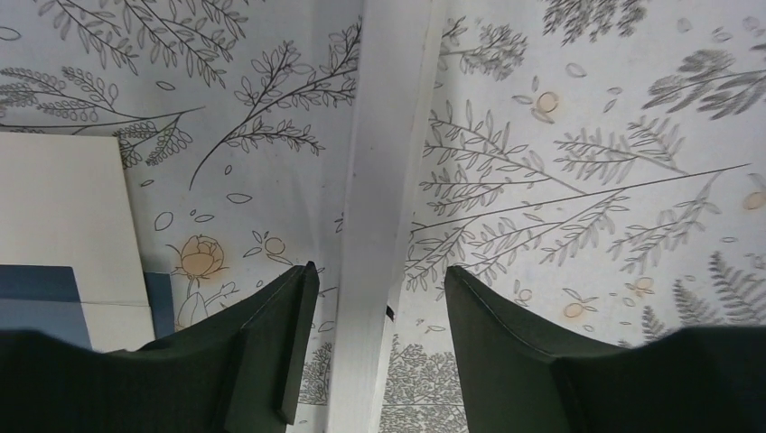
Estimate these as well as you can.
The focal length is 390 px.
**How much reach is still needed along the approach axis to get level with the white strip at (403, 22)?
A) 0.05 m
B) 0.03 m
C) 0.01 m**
A

